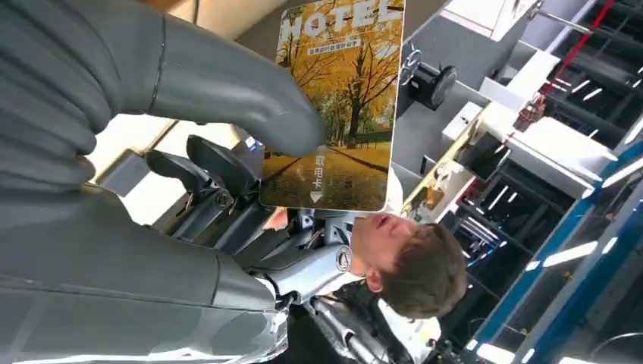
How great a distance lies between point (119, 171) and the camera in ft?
1.523

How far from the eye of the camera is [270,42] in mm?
470
